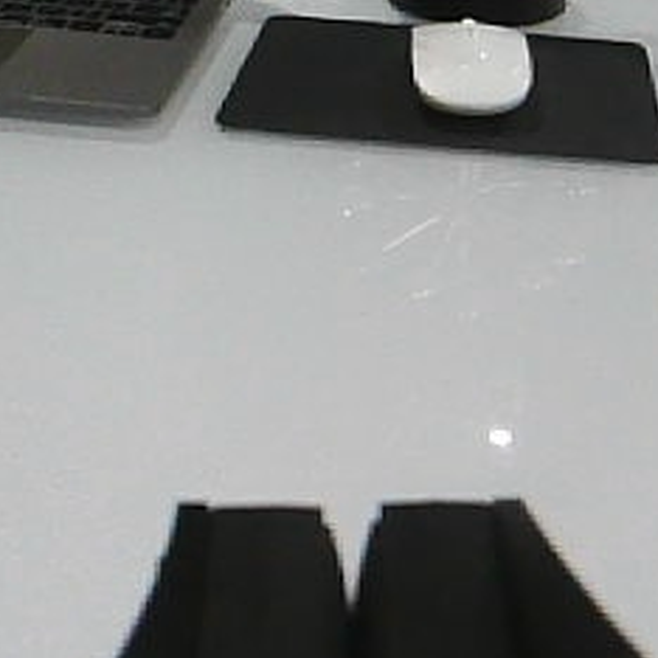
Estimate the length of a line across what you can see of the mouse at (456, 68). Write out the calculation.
Physical span ≈ 5.8 cm
Edge pixels: (411, 68), (532, 68)
Span in the image = 532 − 411 = 121 px
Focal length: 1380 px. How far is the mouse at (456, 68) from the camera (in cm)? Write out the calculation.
Distance = focal length × physical span / span in the image = 1380 × 5.8 / 121 = 66.1 cm
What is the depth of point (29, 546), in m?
0.379
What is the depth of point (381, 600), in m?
0.104
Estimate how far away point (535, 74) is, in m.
0.708
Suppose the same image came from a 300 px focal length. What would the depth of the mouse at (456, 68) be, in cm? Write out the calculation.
Distance = focal length × physical span / span in the image = 300 × 5.8 / 121 = 14.4 cm
